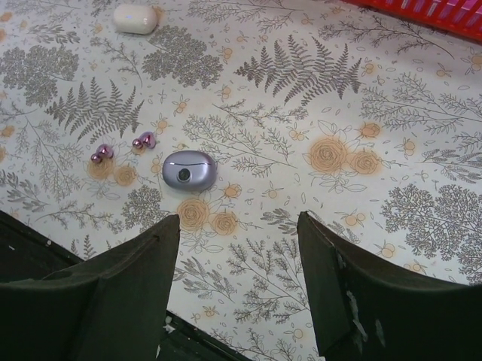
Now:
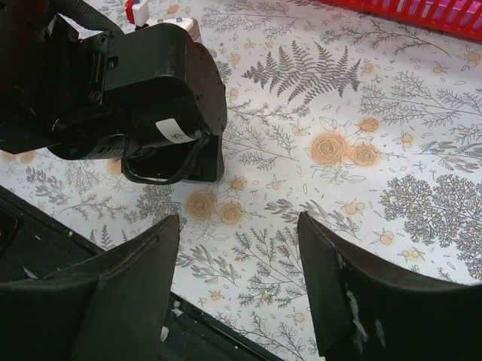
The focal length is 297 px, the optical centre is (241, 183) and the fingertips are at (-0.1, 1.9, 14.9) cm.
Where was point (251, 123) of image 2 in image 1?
[246, 125]
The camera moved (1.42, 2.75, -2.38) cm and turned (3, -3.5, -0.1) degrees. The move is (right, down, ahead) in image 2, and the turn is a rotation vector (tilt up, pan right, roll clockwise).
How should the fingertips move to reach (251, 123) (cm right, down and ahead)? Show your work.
In image 1: (246, 125)
Lens distortion: small
Without the rotation = (246, 125) rotated by (-3, 3.5, 0.1) degrees = (264, 141)
Parallax in y = 141 - 123 = 18 px
Pixels from centre = 141 - 183 = -42 px
Depth = (focal length * move down - pixels from centre * move ahead) / parallax = (297 * 2.75 - (-42) * (-2.38)) / 18 = (816.75 - 99.96) / 18 = 716.79 / 18 = 39.8 cm
Right of the camera = (x - centre x) * depth / focal length = (251 - 241) * 39.8 / 297 = 1.3 cm
Down from the camera = (y - centre y) * depth / focal length = (123 - 183) * 39.8 / 297 = -8.0 cm
Offset = (right, down, depth) - fingertips = (1.3, -8.0, 39.8) - (-0.1, 1.9, 14.9) = (1.4, -9.9, 24.9) cm
Would closing now pinch that exact spot? no
